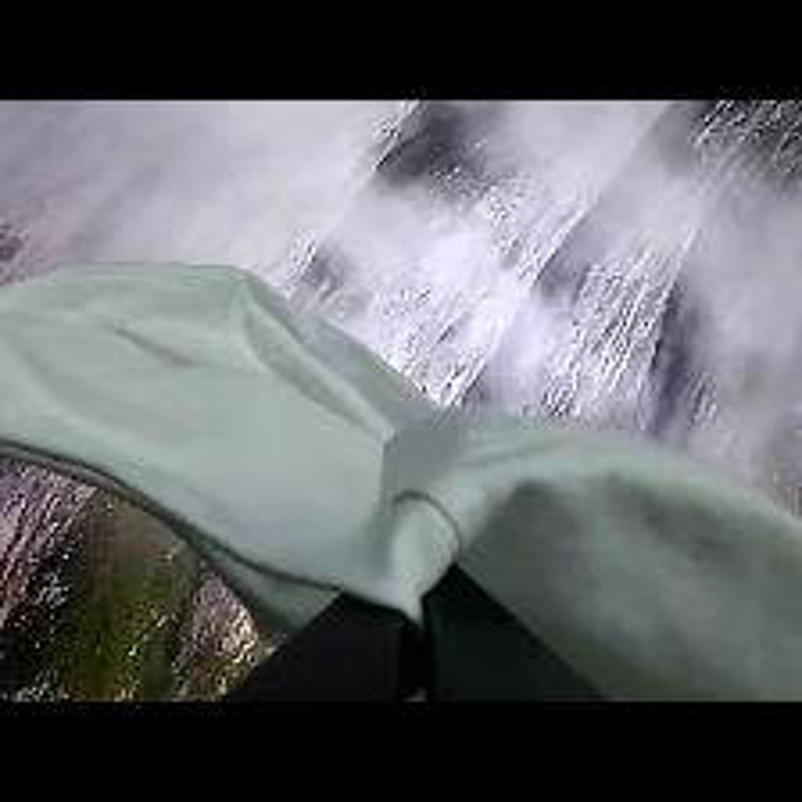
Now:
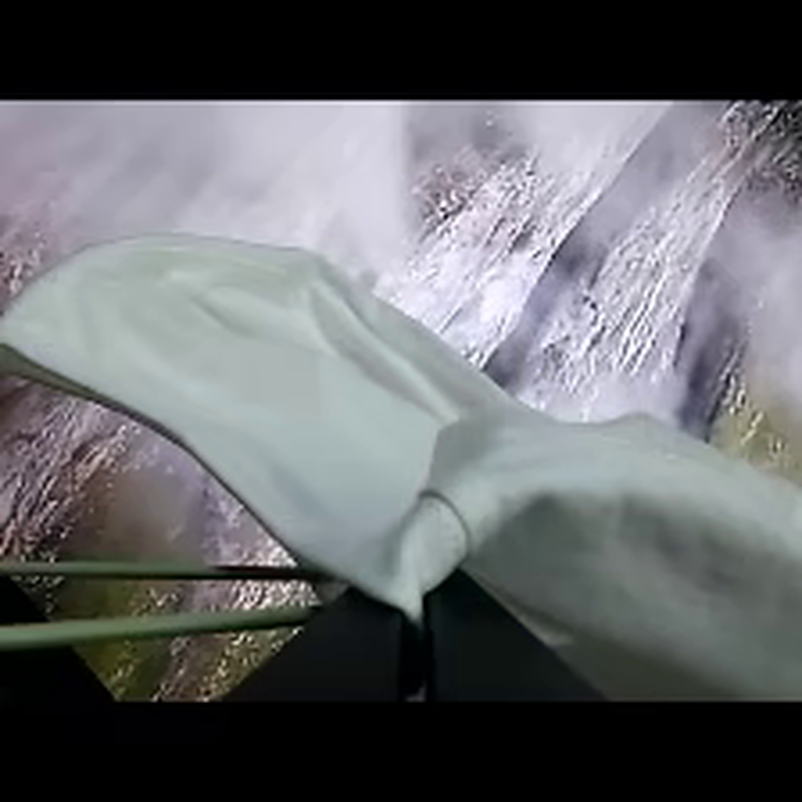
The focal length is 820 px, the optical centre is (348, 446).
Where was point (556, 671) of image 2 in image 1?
on the gripper
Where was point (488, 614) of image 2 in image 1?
on the gripper
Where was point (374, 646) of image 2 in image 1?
on the gripper
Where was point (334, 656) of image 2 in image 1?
on the gripper
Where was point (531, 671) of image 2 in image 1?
on the gripper
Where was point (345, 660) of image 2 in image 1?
on the gripper
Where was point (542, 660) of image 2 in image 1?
on the gripper
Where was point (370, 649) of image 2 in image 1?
on the gripper
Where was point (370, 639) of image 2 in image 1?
on the gripper
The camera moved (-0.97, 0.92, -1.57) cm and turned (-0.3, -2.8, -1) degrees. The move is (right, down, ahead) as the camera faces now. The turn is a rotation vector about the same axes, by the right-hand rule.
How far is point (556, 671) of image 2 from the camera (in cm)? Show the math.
Same point in image 1: it moves with the camera, so can't triangulate
Depth ≈ 11.0 cm
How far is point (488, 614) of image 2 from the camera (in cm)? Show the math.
Same point in image 1: it moves with the camera, so can't triangulate
Depth ≈ 12.9 cm
